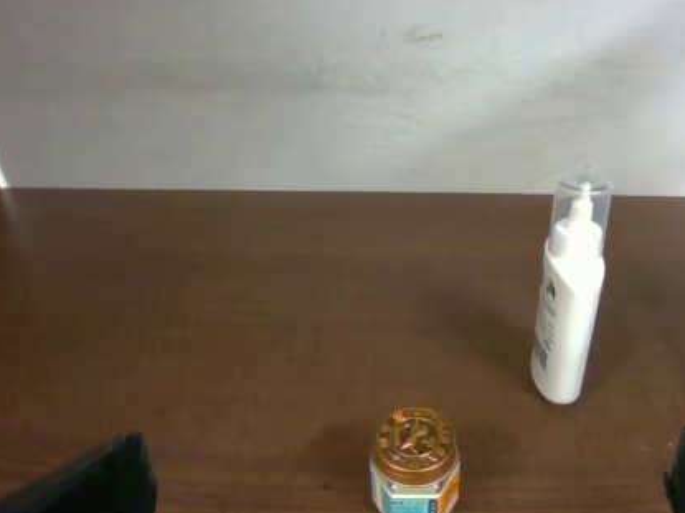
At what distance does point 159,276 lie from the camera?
51.4cm

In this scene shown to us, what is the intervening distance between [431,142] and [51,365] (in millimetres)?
418

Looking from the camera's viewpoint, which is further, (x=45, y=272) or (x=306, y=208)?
(x=306, y=208)

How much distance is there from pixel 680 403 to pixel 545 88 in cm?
36.2

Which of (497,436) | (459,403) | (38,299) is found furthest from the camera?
(38,299)

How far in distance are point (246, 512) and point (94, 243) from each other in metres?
0.386

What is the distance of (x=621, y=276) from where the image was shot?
1.461 ft

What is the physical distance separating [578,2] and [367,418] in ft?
1.467

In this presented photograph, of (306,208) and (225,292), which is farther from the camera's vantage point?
(306,208)

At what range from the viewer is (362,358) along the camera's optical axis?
0.385 metres

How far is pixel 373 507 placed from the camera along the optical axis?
27.8 cm

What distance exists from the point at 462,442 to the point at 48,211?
0.563 m

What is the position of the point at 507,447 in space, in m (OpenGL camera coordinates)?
(0.097, -0.112, -0.301)

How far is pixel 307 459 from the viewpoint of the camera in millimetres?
312

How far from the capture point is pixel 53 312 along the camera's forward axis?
18.67 inches

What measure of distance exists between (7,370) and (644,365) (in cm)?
45.1

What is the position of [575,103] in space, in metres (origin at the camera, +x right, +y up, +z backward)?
(0.251, 0.166, -0.551)

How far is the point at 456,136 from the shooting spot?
1.952 ft

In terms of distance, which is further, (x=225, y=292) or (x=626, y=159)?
(x=626, y=159)

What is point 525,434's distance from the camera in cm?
30.8

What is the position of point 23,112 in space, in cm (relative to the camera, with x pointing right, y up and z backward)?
(-37.0, 16.9, -69.1)

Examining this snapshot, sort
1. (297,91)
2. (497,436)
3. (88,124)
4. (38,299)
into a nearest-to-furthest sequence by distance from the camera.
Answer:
(497,436)
(38,299)
(297,91)
(88,124)

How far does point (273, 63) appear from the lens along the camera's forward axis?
599 mm
